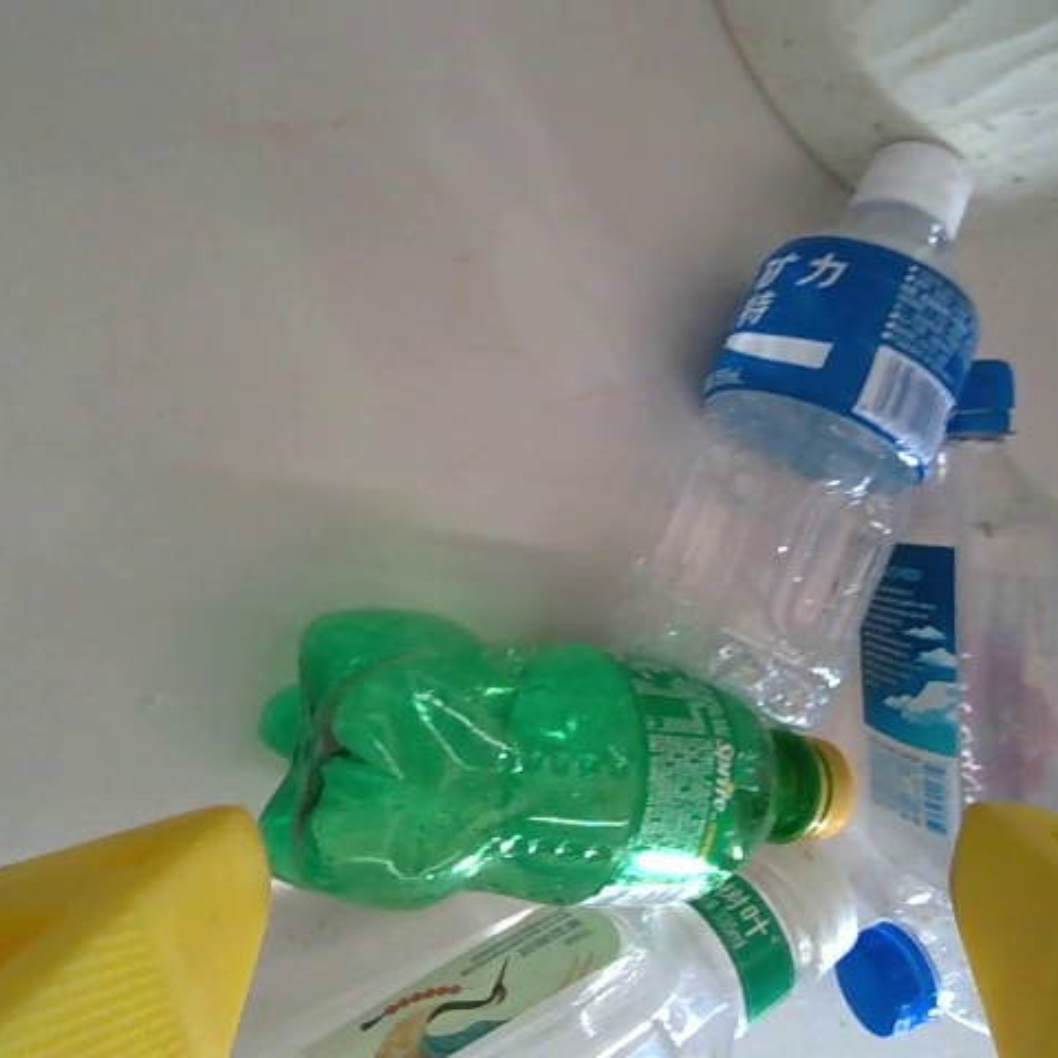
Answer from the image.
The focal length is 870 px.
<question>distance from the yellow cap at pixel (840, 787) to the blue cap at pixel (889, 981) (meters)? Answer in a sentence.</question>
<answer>A string stretched from the yellow cap at pixel (840, 787) to the blue cap at pixel (889, 981) would measure 0.073 m.</answer>
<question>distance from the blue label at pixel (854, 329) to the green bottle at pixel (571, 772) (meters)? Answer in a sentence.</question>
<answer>A string stretched from the blue label at pixel (854, 329) to the green bottle at pixel (571, 772) would measure 0.123 m.</answer>
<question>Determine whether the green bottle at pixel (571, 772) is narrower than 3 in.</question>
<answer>yes</answer>
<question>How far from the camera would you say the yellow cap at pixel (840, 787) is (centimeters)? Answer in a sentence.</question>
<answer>Along the camera's viewing axis, the yellow cap at pixel (840, 787) is 24.7 cm out.</answer>
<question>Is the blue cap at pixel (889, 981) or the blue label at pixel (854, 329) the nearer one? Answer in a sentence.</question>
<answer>From the camera's viewpoint, the closer of the blue cap at pixel (889, 981) and the blue label at pixel (854, 329) is the blue label.</answer>
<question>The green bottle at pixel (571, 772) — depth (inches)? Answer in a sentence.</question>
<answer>In camera coordinates, the green bottle at pixel (571, 772) has a depth of 7.0 in.</answer>
